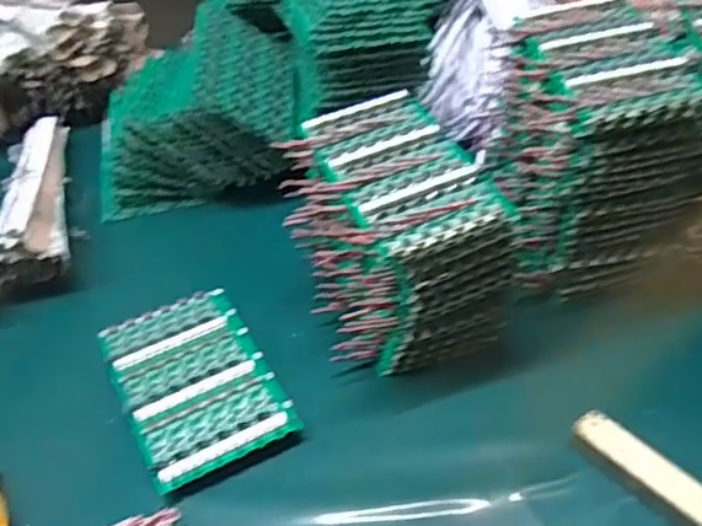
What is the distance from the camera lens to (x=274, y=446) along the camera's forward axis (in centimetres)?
54.6

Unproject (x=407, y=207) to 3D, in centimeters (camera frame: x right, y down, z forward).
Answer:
(4.3, -4.2, 53.9)

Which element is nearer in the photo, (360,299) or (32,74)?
(360,299)

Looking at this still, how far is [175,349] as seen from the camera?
61.5cm

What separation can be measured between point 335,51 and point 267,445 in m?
0.394

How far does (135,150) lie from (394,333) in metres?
0.365

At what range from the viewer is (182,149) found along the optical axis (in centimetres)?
74.6

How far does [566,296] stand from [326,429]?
0.246 m

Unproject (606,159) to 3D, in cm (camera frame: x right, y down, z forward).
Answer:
(20.2, -8.2, 55.8)

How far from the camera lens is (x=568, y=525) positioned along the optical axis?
1.590 ft

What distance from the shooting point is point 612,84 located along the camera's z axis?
21.69 inches

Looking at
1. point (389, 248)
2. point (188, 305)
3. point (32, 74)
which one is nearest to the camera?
point (389, 248)

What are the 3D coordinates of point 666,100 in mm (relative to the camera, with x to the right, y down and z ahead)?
(242, -125, 539)

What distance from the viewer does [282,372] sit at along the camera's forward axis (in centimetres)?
58.9

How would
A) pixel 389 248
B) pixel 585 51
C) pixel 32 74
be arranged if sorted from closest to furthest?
pixel 389 248
pixel 585 51
pixel 32 74

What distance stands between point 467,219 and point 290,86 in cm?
37.3

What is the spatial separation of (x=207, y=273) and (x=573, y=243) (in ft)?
1.134

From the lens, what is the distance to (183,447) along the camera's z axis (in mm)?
533

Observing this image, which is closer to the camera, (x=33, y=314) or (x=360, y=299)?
(x=360, y=299)

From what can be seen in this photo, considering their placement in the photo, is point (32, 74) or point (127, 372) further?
point (32, 74)

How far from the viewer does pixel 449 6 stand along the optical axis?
3.266 ft

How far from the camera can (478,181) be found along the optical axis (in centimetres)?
55.0

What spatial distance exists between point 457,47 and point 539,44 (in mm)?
354
